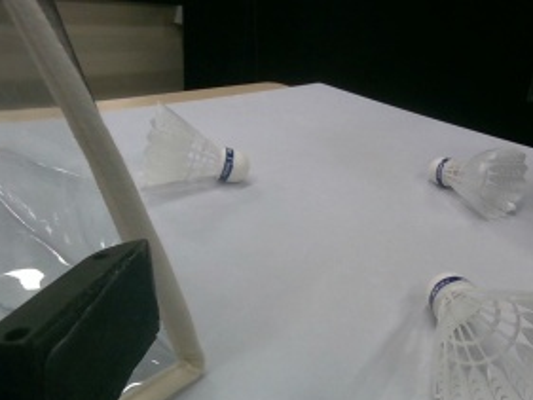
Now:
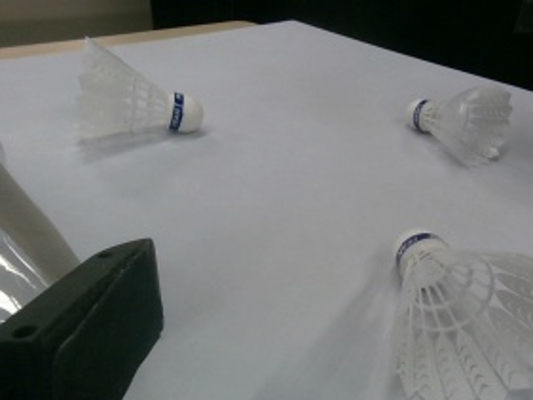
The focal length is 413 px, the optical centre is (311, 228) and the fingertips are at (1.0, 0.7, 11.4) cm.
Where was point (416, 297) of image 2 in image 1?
[449, 333]
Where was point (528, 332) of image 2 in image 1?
out of view
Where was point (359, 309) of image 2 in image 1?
[397, 343]
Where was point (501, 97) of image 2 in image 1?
[517, 157]
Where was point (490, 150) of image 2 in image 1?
[508, 205]
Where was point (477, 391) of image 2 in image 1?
out of view
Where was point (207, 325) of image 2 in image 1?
[263, 352]
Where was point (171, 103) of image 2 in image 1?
[223, 156]
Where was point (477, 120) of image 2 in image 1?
[495, 177]
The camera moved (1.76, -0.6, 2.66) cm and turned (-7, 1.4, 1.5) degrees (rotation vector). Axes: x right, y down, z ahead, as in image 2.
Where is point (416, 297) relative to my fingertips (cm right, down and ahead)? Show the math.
In image 1: (449, 333)
Lens distortion: small
Corrected for the turn = (449, 333) rotated by (7, -1.4, -1.5) degrees = (437, 277)
Shift in x = 437 − 416 = 21 px
Pixels from centre = 437 − 311 = 126 px
Depth = (focal length × move right − pixels from centre × move ahead) / shift = (413 × 1.76 − 126 × 2.66) / 21 = (726.88 − 335.16) / 21 = 391.72 / 21 = 18.7 cm
Right of the camera = (x − centre x) × depth / focal length = (416 − 311) × 18.7 / 413 = 4.8 cm
Down from the camera = (y − centre y) × depth / focal length = (297 − 228) × 18.7 / 413 = 3.1 cm
From the fingertips = (right, down, depth) − fingertips = (4.8, 3.1, 18.7) − (1.0, 0.7, 11.4) = (3.8, 2.4, 7.3) cm
Between the fingers? no
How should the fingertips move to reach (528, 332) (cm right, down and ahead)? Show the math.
In image 1: out of view, so can't triangulate
Depth by eye ≈ 18.0 cm
Right of the camera = (x − centre x) × depth / focal length = (528 − 311) × 18.0 / 413 = 9.5 cm
Down from the camera = (y − centre y) × depth / focal length = (332 − 228) × 18.0 / 413 = 4.5 cm
From the fingertips = (right, down, depth) − fingertips = (9.5, 4.5, 18.0) − (1.0, 0.7, 11.4) = (8.5, 3.8, 6.6) cm
Between the fingers? no
